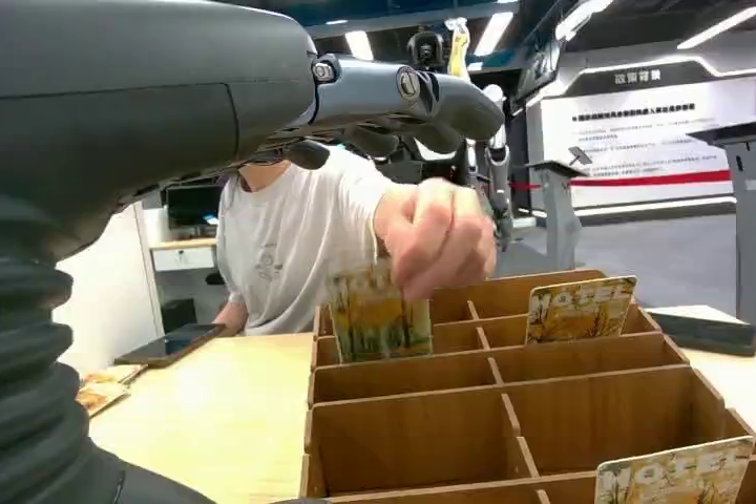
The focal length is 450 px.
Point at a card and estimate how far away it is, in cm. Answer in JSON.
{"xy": [580, 309], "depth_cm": 23.8}
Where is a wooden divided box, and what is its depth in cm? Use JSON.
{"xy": [484, 422], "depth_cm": 23.1}
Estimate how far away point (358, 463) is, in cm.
23.6
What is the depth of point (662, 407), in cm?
23.2
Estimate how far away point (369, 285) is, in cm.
26.2
